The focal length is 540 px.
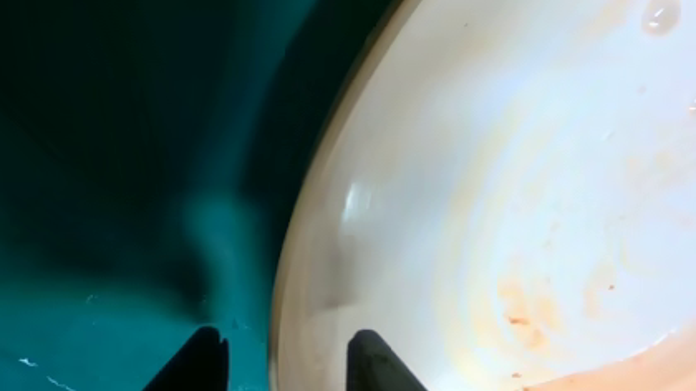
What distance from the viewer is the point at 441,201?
9.8cm

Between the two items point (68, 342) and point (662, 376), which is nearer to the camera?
point (68, 342)

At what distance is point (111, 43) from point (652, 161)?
98 millimetres

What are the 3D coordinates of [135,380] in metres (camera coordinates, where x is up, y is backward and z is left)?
(-0.036, -0.104, 0.042)

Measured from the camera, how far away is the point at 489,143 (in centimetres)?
9.5

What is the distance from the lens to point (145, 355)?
0.101 metres

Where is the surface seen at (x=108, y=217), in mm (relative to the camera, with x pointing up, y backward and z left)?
(-4, -84, 39)

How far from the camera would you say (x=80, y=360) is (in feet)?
0.318

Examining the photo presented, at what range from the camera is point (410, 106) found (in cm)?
8.7

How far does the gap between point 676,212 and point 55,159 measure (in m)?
0.118

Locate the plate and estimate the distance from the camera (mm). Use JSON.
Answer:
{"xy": [584, 113], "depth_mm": 97}

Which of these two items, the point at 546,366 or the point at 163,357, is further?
the point at 546,366

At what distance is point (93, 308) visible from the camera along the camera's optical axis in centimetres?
9.2

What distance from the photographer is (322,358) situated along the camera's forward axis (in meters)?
0.109

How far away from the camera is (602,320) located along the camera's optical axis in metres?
0.130

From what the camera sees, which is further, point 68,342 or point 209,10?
point 68,342

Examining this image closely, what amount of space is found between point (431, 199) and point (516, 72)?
2.5 centimetres

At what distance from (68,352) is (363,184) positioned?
2.44 inches
